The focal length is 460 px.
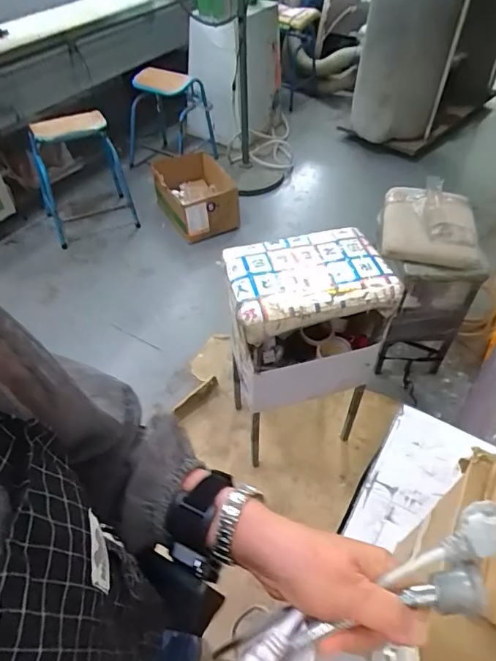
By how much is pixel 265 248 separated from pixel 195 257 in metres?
1.205

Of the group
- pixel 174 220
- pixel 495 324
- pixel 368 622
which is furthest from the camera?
pixel 174 220

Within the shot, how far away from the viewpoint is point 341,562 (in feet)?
0.964

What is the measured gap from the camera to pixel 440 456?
834 millimetres

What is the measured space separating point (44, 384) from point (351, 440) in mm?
1385

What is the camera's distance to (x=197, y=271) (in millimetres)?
2177

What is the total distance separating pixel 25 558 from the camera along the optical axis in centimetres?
22.9

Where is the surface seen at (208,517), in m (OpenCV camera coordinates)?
(-0.028, 0.136, 0.334)

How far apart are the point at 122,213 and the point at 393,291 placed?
5.938 ft

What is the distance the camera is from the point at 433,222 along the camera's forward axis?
1356 millimetres

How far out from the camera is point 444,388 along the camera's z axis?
168.4 centimetres

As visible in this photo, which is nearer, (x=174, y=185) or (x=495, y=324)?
(x=495, y=324)

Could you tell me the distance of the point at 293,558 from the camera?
0.983 feet

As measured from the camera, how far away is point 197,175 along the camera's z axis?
2.598 meters

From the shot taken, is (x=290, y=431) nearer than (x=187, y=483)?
No

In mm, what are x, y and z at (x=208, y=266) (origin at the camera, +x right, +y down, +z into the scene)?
(-187, -300, 2156)

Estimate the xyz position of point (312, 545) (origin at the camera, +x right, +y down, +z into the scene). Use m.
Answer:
(0.043, 0.142, 0.303)

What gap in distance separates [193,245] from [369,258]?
4.568 ft

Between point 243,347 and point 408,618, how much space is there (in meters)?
0.802

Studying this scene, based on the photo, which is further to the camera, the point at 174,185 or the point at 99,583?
the point at 174,185

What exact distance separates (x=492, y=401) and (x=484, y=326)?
1.160 feet

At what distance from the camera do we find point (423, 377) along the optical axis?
5.657 ft

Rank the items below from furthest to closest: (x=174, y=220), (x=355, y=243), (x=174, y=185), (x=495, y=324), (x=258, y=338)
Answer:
(x=174, y=185) > (x=174, y=220) > (x=495, y=324) > (x=355, y=243) > (x=258, y=338)
